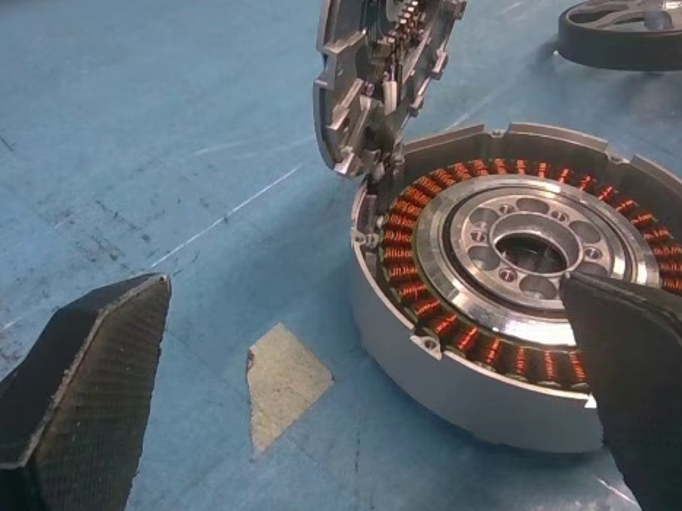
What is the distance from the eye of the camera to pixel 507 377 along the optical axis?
4.78 inches

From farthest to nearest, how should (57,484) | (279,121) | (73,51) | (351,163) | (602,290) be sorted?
(73,51) → (279,121) → (351,163) → (602,290) → (57,484)

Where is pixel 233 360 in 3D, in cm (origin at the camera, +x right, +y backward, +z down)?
(-2.9, -15.3, 2.8)

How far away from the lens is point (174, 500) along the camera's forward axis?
127mm

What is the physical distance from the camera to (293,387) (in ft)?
0.484

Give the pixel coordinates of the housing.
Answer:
(551, 283)

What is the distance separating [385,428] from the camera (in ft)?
0.464

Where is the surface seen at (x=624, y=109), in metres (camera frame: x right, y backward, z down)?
(0.116, -0.240, -0.060)

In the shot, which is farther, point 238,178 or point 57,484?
point 238,178

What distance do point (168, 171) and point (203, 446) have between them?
0.107 m

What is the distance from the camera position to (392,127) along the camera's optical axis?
155mm

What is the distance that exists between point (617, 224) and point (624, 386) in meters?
0.078

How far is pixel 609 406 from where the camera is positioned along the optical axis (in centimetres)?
9.0

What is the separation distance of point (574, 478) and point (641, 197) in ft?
0.260

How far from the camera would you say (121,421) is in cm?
8.0

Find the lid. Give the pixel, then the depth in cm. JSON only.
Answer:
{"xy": [397, 15], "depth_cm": 14.0}

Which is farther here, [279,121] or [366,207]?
[279,121]

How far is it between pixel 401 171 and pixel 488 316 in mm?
54

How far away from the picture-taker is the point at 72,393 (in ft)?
0.214
